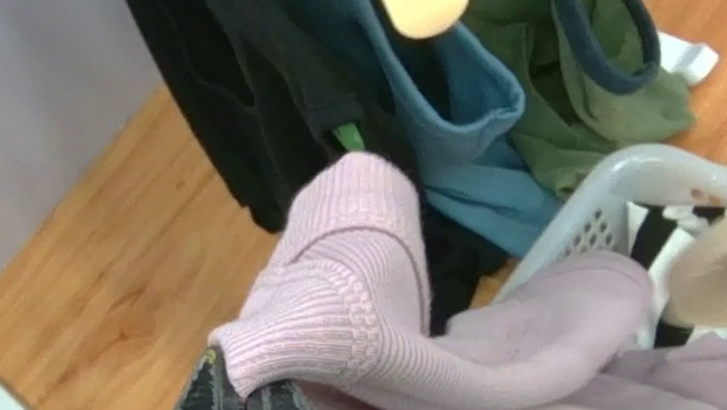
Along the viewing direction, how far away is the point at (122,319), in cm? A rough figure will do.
About 72 centimetres.
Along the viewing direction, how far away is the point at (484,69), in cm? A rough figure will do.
About 44 centimetres.
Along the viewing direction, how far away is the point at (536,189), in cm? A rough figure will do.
About 63 centimetres.
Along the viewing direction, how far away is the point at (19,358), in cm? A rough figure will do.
About 73 centimetres.
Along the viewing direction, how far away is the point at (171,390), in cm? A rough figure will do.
About 68 centimetres.
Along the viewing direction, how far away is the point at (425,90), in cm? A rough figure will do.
About 44 centimetres.
